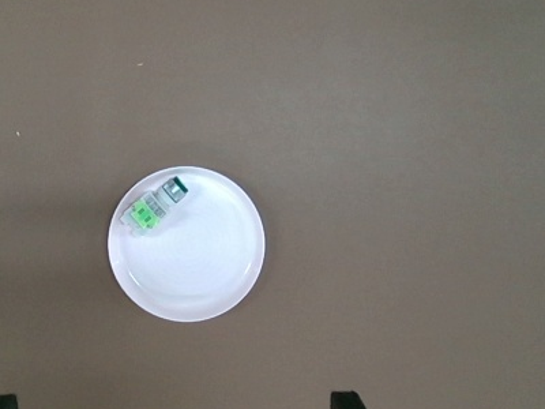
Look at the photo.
How far off is the pink plate at (207, 265) from whoever took this picture?
Answer: From where the picture was taken, the pink plate at (207, 265) is about 63.0 centimeters away.
How far from the camera would you say the point at (300, 307) is?
Answer: The point at (300, 307) lies at roughly 64.9 centimeters from the camera.
How far is the point at (198, 408) from where the picture was taken?
Answer: The distance from the camera to the point at (198, 408) comes out to 64.5 centimeters.
So how far away from us is the point at (233, 277) in this picture?
Answer: The distance from the camera to the point at (233, 277) is 63.3 centimeters.
what depth is the point at (495, 36) at
Answer: The distance from the camera to the point at (495, 36) is 64.9 centimeters.
Based on this photo, what's the distance between the point at (233, 277) and the pink plate at (207, 265)?
Answer: Measured in 3D, the distance from the point at (233, 277) to the pink plate at (207, 265) is 3.4 centimeters.
